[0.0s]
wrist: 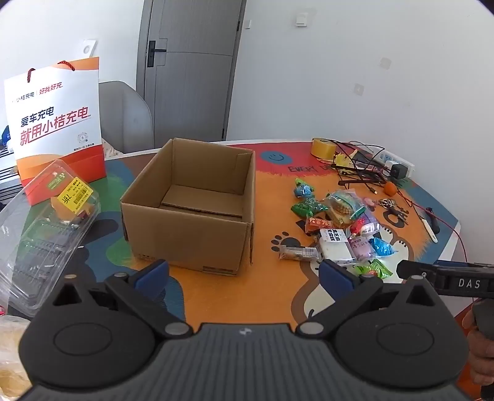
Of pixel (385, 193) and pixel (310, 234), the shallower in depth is pixel (310, 234).
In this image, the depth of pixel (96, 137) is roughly 39cm.
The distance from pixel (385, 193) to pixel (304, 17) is 120cm.
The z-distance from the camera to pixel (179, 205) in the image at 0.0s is 39cm.
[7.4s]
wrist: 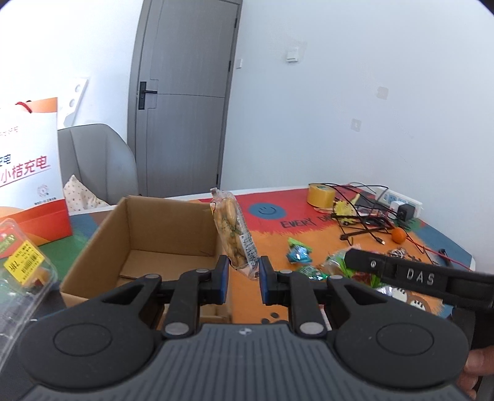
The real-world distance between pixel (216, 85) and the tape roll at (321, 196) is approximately 165cm.
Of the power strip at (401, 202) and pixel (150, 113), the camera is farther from pixel (150, 113).
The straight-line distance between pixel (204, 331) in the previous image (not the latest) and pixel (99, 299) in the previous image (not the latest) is 5cm.
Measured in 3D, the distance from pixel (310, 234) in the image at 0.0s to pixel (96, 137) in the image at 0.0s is 46cm.
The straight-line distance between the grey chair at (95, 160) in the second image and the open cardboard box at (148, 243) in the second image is 67cm.
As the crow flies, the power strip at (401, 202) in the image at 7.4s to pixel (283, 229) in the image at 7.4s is 46cm.
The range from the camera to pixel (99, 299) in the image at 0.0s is 7cm.
